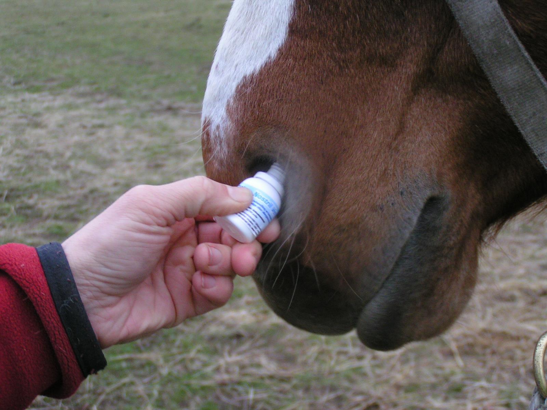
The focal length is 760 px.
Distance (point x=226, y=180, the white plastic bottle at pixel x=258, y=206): 4 centimeters.
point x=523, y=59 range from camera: 46 centimeters.
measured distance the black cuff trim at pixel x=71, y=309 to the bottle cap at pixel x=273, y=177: 15 centimeters.
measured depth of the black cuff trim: 48 centimeters.
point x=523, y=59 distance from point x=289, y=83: 14 centimeters.
